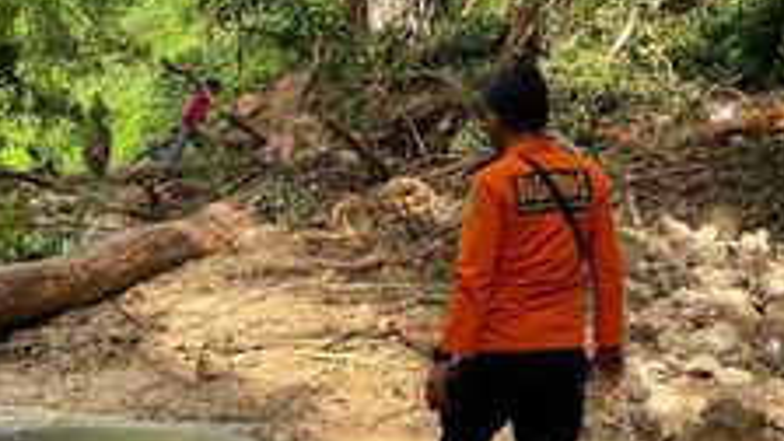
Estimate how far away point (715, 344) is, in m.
9.512
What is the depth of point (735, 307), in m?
10.047
